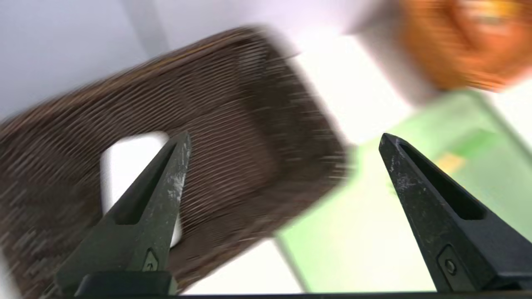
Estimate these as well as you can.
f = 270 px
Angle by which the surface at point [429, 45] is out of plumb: 22 deg
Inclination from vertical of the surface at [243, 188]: 89 deg
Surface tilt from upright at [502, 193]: 90 deg
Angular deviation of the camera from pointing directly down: 20 deg
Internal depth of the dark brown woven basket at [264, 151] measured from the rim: 9.6 centimeters
